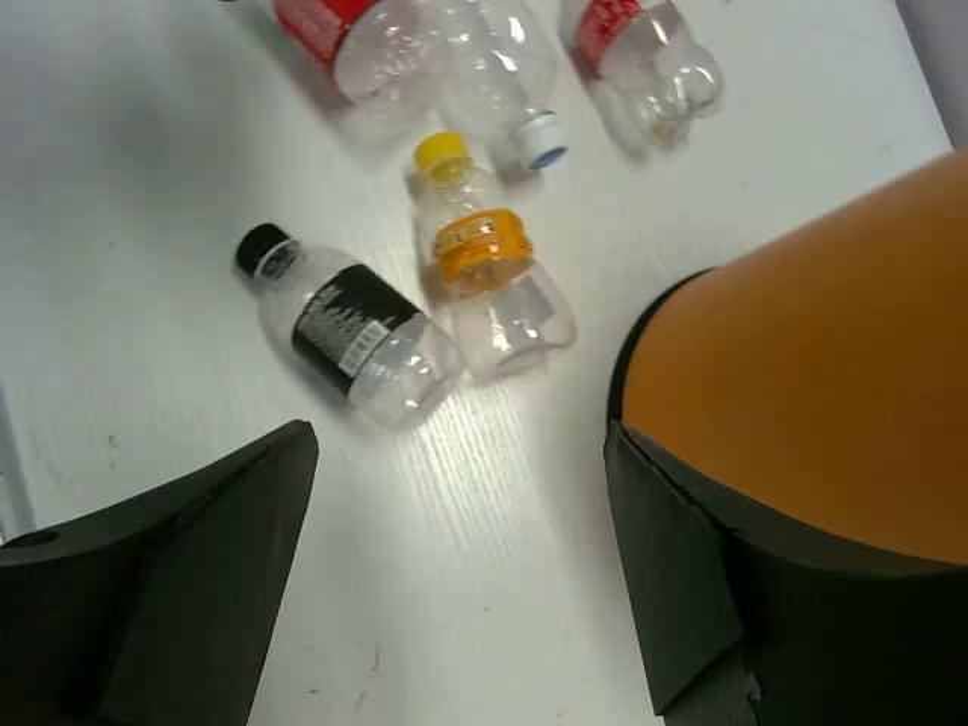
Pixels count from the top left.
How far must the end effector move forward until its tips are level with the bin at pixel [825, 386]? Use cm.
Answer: 5.1 cm
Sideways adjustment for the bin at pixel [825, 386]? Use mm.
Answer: 130 mm right
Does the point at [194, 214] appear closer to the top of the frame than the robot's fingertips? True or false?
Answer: True
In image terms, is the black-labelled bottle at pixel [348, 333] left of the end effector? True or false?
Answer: True
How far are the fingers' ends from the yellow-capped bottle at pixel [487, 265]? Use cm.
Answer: 19.0 cm
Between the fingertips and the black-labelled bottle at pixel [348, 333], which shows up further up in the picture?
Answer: The black-labelled bottle at pixel [348, 333]
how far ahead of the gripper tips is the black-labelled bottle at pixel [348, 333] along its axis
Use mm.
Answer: 114 mm
